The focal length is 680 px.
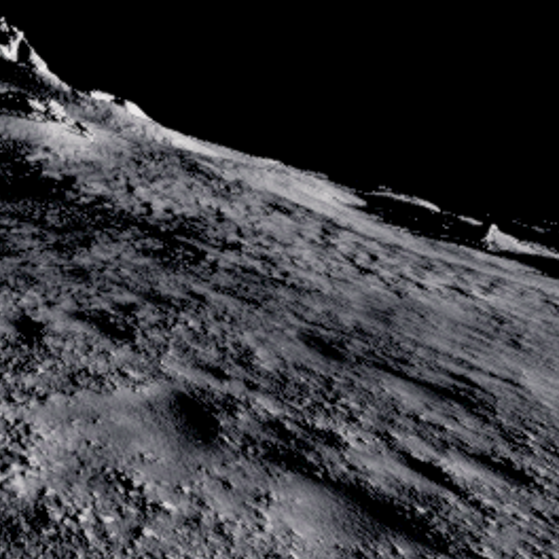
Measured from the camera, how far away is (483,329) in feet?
50.2

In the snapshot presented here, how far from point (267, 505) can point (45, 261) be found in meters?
7.64

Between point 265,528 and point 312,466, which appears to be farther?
point 312,466

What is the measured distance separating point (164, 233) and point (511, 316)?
9.61 metres

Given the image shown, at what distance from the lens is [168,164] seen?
1670 inches

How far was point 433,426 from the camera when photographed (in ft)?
23.6

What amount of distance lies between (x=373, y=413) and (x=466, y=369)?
3833 millimetres

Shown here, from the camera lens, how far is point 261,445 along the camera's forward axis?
544 cm

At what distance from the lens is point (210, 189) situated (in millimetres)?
37292

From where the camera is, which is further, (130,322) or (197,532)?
(130,322)

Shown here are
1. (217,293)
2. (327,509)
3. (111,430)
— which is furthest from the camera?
(217,293)

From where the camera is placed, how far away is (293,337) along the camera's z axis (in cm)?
964

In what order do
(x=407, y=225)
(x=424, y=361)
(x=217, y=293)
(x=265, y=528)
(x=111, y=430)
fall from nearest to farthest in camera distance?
(x=265, y=528)
(x=111, y=430)
(x=424, y=361)
(x=217, y=293)
(x=407, y=225)

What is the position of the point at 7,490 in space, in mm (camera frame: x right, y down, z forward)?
(-1504, 1131, 3798)

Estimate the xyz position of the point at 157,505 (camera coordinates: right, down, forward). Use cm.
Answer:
(-72, 127, 410)

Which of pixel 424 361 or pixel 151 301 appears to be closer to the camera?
pixel 151 301

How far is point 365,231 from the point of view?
132 ft

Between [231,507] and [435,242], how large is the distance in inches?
2089

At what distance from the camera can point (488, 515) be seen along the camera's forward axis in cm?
520

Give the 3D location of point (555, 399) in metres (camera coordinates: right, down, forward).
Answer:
(3.76, 1.56, 10.04)

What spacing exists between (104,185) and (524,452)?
2536 cm

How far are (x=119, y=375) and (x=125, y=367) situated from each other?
0.30 m

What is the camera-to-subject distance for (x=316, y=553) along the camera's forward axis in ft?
13.2
